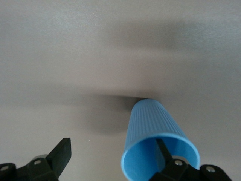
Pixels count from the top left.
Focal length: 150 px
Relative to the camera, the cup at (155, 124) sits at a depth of 6.0 in.
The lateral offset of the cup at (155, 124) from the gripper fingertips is 1.8 in right.
